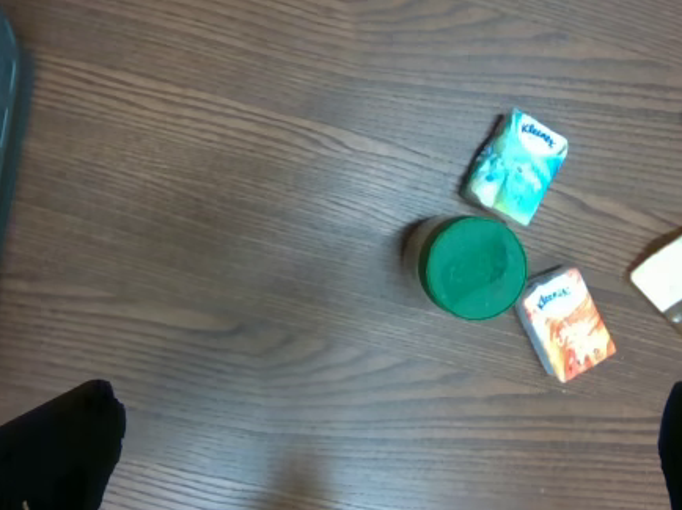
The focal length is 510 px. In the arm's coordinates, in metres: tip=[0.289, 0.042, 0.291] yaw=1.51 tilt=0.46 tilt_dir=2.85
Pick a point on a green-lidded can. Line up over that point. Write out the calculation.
Green-lidded can: at (467, 265)
Going straight down, the gripper lands at: (322, 272)
Offset right in the image ≈ 0.086 m
Offset up in the image ≈ 0.012 m
Image right, in the arm's axes = (cos(yaw), sin(yaw)) = (cos(1.51), sin(1.51)) = (0.061, 0.998)
Image up, in the arm's axes = (-sin(yaw), cos(yaw)) = (-0.998, 0.061)
Move = offset right × image right + offset up × image up = 0.086 × (0.061, 0.998) + 0.012 × (-0.998, 0.061) = (-0.007, 0.087) m
Goal = tip + move = (0.289, 0.042) + (-0.007, 0.087) = (0.282, 0.129) m
Distance to move = √((-0.007)² + 0.087²) = 0.087 m
Lined up to begin with (within 0.02 m)? 0.087 ≥ 0.02, so no
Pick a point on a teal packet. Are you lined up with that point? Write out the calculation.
Teal packet: at (519, 160)
Going straight down, the gripper lands at: (322, 272)
Offset right in the image ≈ 0.141 m
Offset up in the image ≈ 0.086 m
Image right, in the arm's axes = (cos(yaw), sin(yaw)) = (cos(1.51), sin(1.51)) = (0.061, 0.998)
Image up, in the arm's axes = (-sin(yaw), cos(yaw)) = (-0.998, 0.061)
Move = offset right × image right + offset up × image up = 0.141 × (0.061, 0.998) + 0.086 × (-0.998, 0.061) = (-0.077, 0.146) m
Goal = tip + move = (0.289, 0.042) + (-0.077, 0.146) = (0.212, 0.188) m
Distance to move = √((-0.077)² + 0.146²) = 0.165 m
Lined up (within 0.02 m)? 0.165 ≥ 0.02, so no
